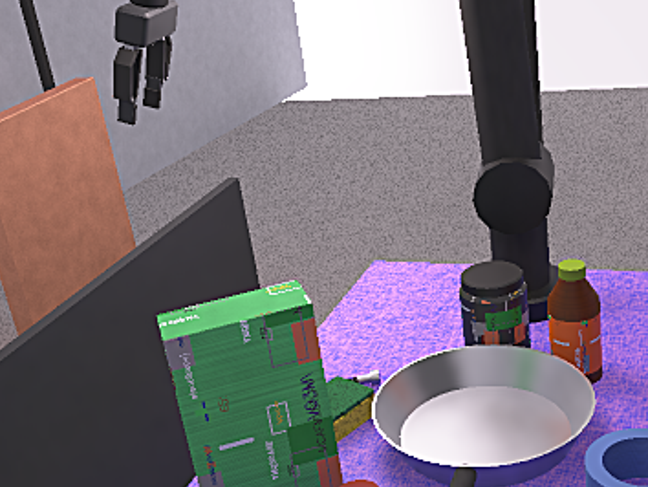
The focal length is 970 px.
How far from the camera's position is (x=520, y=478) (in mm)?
980

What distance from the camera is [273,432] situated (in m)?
0.98

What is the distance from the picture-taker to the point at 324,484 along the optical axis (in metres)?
1.02

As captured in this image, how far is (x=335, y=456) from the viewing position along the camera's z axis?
1.01 metres

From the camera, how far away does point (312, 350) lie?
957mm

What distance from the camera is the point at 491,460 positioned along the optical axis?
3.360ft

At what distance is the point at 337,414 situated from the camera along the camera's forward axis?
109.2cm

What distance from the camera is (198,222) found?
1493mm

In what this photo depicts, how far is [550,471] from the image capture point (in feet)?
3.28
